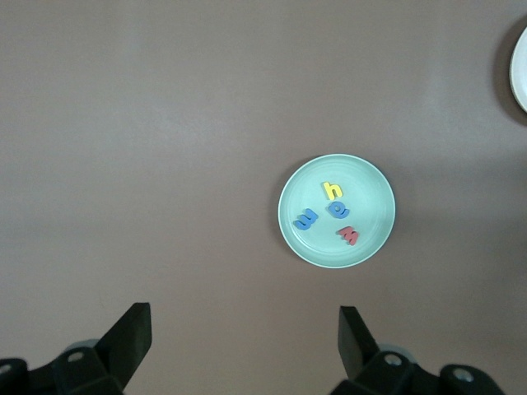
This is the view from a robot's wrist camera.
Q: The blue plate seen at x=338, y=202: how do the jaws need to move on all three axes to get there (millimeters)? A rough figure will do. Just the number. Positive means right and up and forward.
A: 135, 26, 398
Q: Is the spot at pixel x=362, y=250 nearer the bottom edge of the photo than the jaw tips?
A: no
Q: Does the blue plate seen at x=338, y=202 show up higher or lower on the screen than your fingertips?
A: higher
